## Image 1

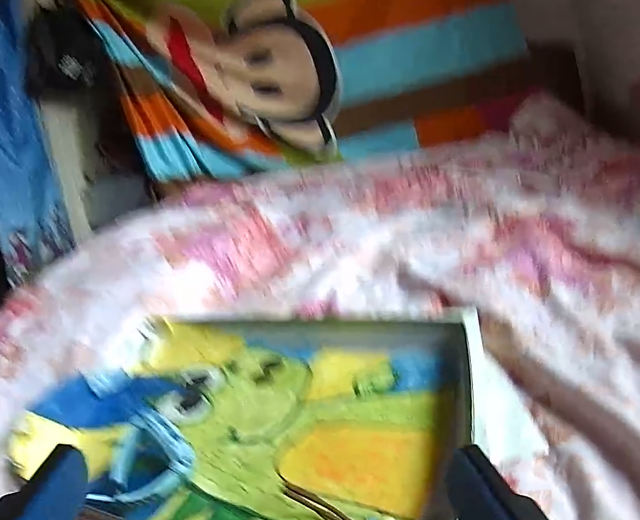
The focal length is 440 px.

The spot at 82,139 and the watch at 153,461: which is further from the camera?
spot at 82,139
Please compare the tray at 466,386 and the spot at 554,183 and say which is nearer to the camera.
tray at 466,386
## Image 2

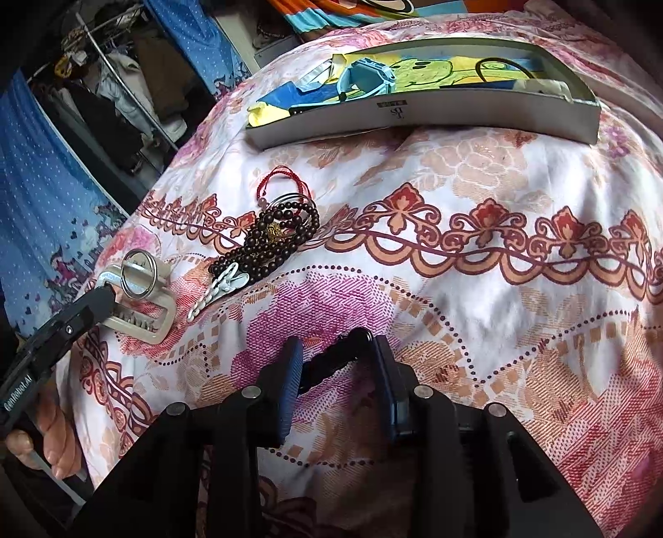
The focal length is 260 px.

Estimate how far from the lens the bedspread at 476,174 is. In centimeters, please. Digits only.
11.9
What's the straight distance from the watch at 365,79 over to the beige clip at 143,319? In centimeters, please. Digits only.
28.6
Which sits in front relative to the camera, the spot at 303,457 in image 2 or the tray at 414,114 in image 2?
spot at 303,457 in image 2
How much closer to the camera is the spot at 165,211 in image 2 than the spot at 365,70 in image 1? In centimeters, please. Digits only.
121.6
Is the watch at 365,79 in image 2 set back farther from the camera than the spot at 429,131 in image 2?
Yes
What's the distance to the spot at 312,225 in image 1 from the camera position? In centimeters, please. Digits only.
92.8
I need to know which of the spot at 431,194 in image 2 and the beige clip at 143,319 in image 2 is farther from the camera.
beige clip at 143,319 in image 2
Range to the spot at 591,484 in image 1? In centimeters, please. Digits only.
20.8
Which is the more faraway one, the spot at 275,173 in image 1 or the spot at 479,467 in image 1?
spot at 275,173 in image 1
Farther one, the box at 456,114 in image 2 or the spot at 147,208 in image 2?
spot at 147,208 in image 2
